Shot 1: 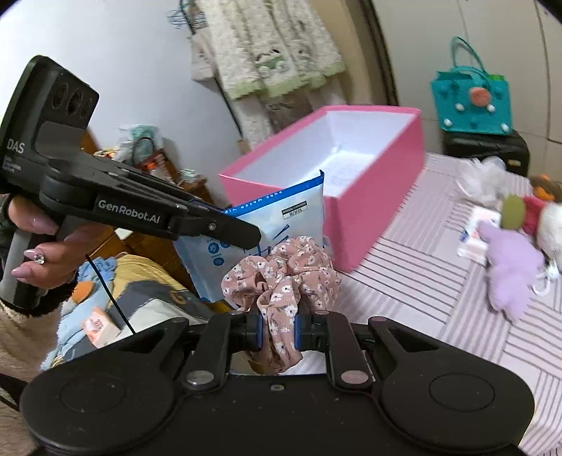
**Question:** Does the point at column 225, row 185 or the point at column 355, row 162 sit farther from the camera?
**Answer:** The point at column 355, row 162

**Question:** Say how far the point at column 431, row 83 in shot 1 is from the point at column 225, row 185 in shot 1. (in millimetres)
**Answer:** 802 millimeters

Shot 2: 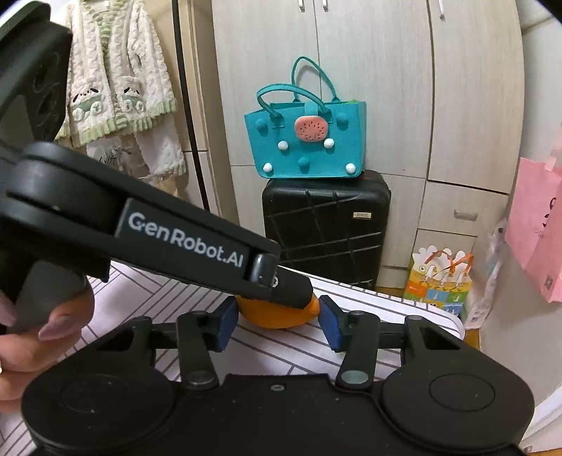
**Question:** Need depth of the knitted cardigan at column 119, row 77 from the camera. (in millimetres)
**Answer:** 698 millimeters

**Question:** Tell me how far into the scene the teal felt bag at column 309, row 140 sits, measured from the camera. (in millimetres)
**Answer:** 614 millimeters

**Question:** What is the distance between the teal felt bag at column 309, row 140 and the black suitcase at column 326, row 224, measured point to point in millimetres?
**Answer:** 228 millimeters

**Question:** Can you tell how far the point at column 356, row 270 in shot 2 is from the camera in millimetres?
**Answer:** 752 millimeters

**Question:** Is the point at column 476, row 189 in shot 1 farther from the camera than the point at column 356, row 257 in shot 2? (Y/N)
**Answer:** N

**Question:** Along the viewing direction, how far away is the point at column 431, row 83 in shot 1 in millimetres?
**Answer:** 643 millimeters

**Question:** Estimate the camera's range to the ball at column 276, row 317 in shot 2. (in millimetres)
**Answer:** 145 millimeters

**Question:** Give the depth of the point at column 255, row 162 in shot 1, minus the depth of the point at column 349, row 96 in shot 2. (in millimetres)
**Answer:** -280 millimeters

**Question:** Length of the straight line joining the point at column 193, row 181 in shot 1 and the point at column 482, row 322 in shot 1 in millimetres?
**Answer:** 1138 millimeters

